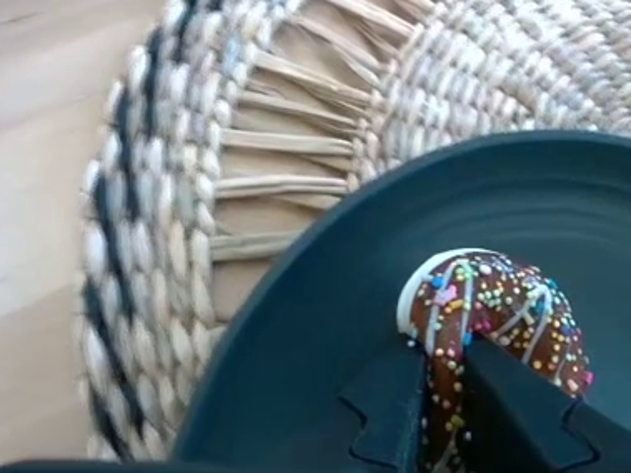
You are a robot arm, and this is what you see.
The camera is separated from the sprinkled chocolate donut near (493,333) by 4 in.
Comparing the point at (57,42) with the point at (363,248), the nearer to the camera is the point at (363,248).
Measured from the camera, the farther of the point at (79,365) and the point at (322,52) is the point at (322,52).
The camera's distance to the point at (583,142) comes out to 5 in.
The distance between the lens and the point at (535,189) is 5 in.
